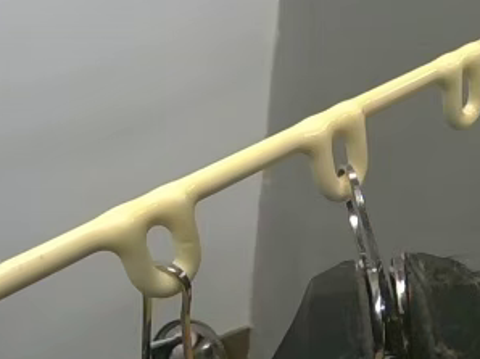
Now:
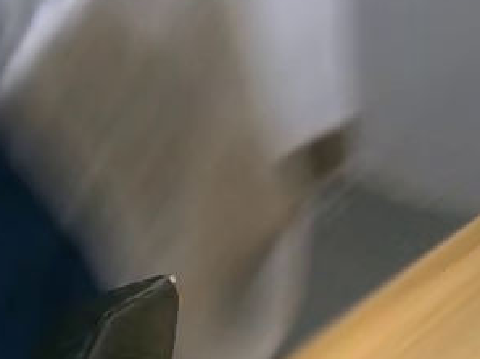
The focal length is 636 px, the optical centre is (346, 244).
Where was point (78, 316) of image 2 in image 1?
on the gripper
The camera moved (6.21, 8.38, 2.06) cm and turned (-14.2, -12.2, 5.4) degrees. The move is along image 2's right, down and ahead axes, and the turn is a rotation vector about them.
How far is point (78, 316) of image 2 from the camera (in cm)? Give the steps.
In image 1: it moves with the camera, so can't triangulate
Depth: about 8.3 cm
